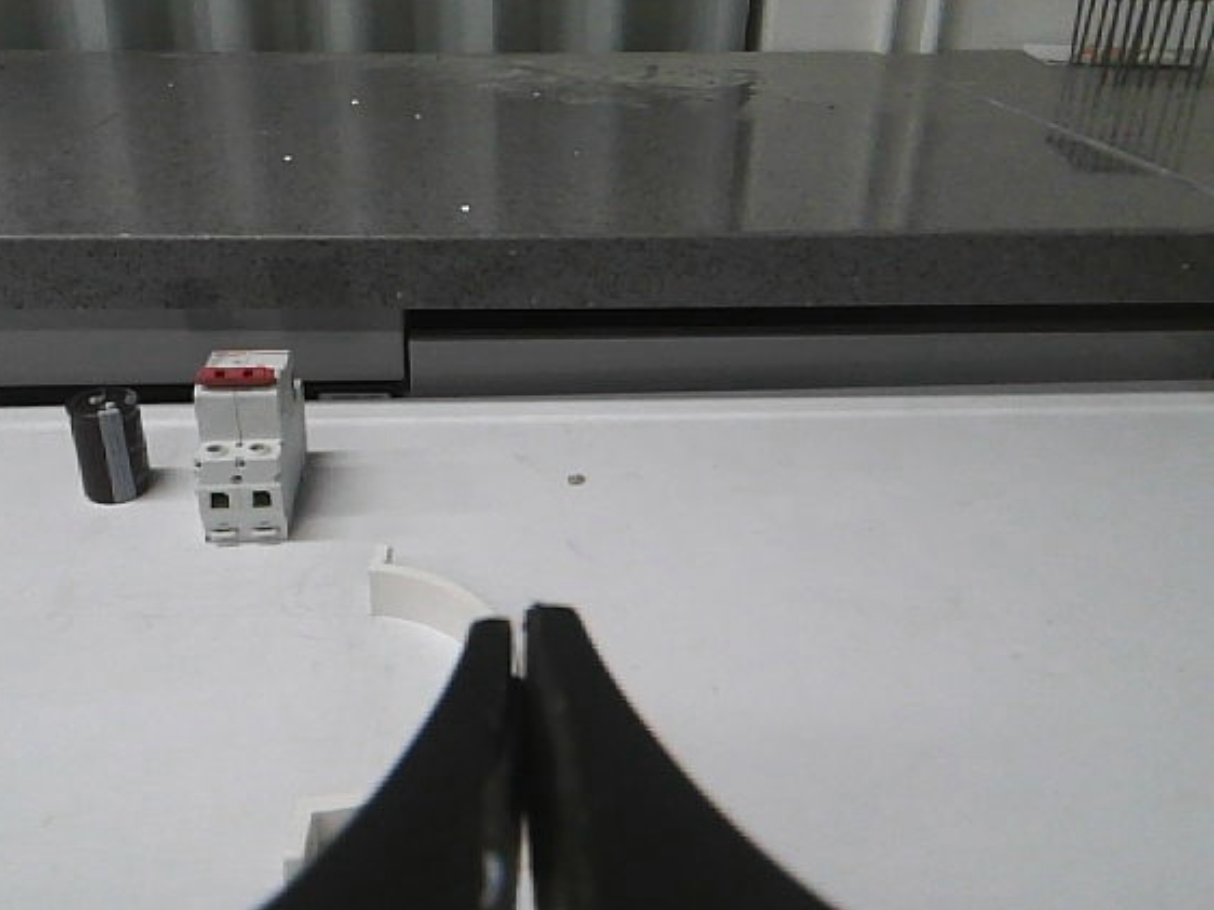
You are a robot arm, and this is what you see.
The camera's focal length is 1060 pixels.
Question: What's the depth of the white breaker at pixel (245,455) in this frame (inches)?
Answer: Seen from the camera, the white breaker at pixel (245,455) lies at a depth of 17 in.

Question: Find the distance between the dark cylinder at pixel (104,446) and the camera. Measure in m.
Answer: The z-distance from the camera to the dark cylinder at pixel (104,446) is 0.47 m.

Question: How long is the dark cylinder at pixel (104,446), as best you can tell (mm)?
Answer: In real life, the dark cylinder at pixel (104,446) is about 51 mm long.

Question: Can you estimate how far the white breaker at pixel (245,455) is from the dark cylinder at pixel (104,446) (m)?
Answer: The distance separating the dark cylinder at pixel (104,446) and the white breaker at pixel (245,455) is roughly 0.08 m.

